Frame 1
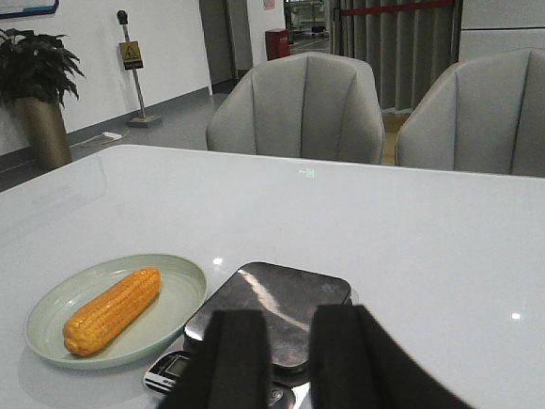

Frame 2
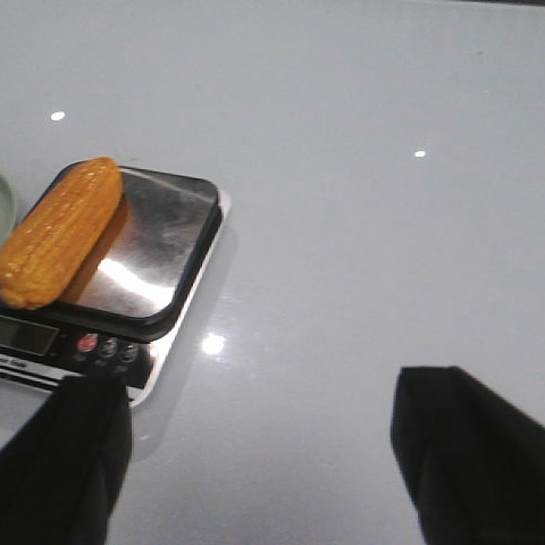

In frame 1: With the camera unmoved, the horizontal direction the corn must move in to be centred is right.
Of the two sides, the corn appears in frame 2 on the left.
